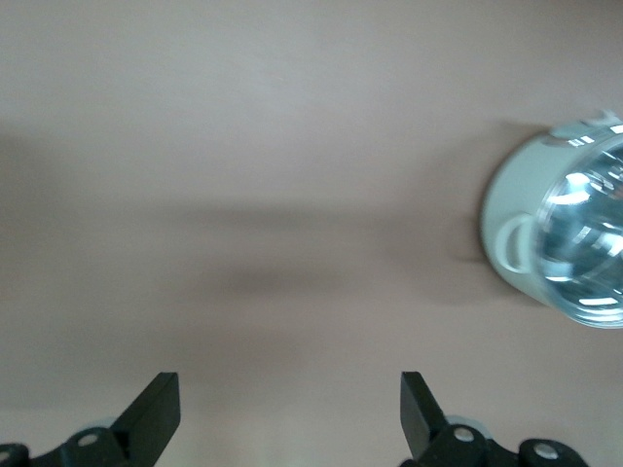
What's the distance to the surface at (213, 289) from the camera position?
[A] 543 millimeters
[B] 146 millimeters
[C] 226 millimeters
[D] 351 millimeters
[A]

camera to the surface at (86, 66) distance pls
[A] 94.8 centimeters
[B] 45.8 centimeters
[B]

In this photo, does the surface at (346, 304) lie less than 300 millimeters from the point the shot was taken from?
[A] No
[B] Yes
[A]

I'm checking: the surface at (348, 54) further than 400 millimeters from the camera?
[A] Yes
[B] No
[A]

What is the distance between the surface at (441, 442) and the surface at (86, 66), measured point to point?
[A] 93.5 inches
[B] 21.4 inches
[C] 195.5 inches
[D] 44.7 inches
[B]

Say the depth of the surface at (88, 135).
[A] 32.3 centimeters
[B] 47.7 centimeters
[B]

